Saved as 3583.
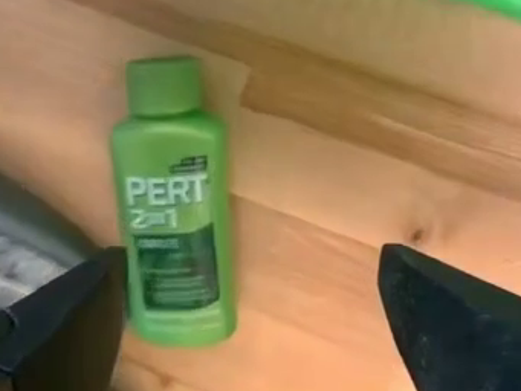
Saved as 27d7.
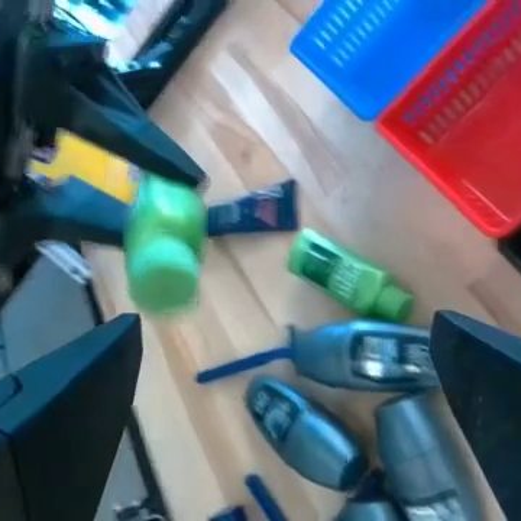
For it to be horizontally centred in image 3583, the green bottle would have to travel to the right.
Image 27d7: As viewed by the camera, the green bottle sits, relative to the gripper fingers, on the right.
